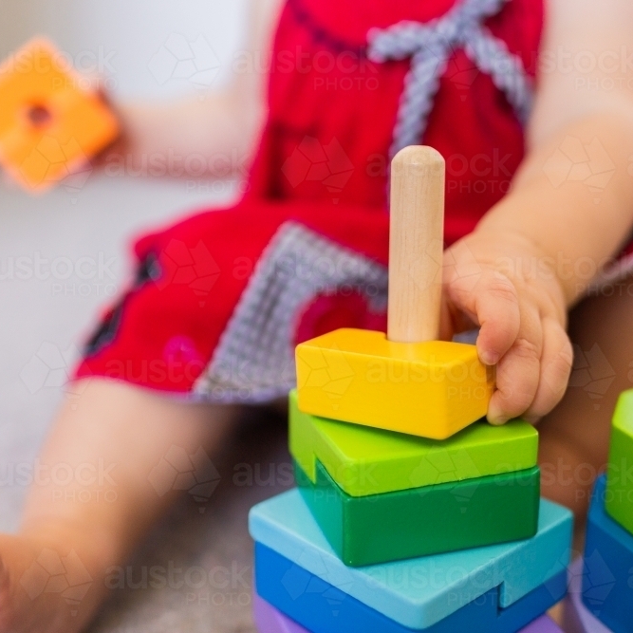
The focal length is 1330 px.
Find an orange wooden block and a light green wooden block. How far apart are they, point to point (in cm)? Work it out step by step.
Orange wooden block: pixel (38, 116), depth ≈ 47.9 cm
Light green wooden block: pixel (404, 454), depth ≈ 27.8 cm
Offset across the image ≈ 16.4 cm
Depth offset = 47.9 − 27.8 = 20.1 cm
Distance = √(offset across the image² + depth offset²) = √(16.4² + 20.1²) = 25.9 cm
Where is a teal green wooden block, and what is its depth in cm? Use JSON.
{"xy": [422, 516], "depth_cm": 28.2}
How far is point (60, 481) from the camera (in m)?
0.34
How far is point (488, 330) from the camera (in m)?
0.28
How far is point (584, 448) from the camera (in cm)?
37.2
